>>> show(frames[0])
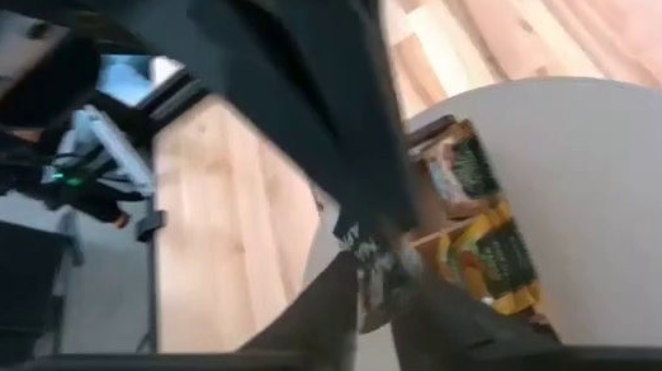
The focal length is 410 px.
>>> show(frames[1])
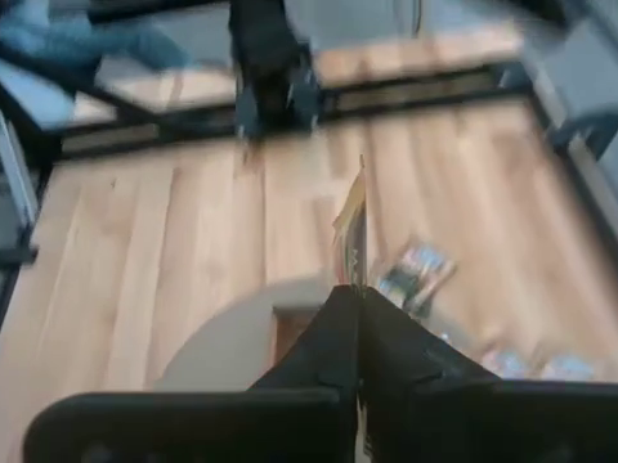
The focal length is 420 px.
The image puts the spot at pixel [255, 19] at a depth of 50 centimetres.
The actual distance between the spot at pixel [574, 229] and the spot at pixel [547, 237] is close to 3 centimetres.
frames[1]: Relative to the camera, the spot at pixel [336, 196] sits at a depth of 55 centimetres.
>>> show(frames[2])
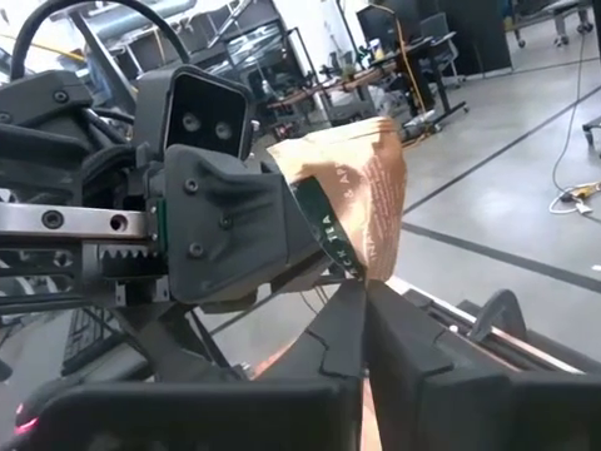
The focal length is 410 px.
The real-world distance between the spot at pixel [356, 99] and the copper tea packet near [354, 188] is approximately 556 centimetres.
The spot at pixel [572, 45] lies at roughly 468 centimetres from the camera.
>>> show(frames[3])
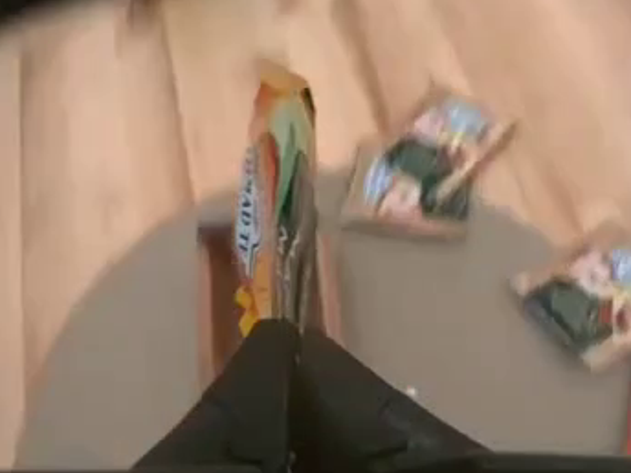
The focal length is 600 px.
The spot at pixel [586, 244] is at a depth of 37 centimetres.
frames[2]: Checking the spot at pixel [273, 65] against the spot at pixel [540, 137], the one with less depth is the spot at pixel [540, 137].
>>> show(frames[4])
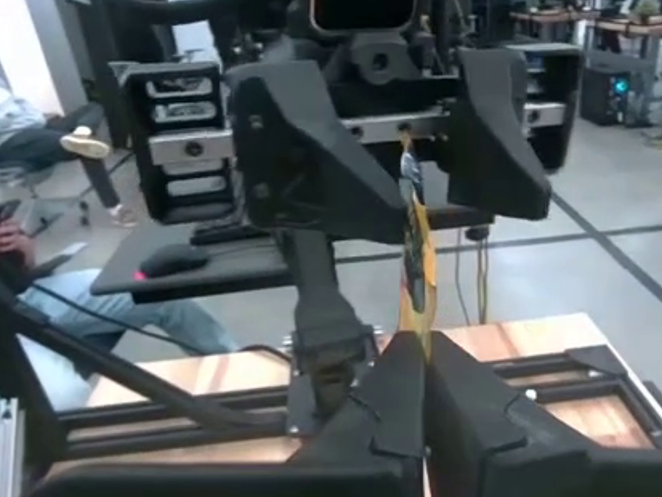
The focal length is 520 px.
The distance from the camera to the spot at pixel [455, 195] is 20 centimetres.
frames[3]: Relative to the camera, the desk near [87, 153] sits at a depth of 45 centimetres.
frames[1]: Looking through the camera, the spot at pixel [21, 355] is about 49 centimetres away.
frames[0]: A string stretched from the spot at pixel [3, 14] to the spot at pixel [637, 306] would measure 35 centimetres.
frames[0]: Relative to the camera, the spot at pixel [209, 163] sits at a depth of 57 centimetres.
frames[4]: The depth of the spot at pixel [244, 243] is 102 centimetres.
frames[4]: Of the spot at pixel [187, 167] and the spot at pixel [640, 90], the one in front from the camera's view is the spot at pixel [187, 167].
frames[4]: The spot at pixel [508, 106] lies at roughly 18 centimetres from the camera.
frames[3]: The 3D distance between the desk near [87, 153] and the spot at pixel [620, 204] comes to 37 centimetres.
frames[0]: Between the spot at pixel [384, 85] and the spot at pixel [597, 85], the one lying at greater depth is the spot at pixel [597, 85].
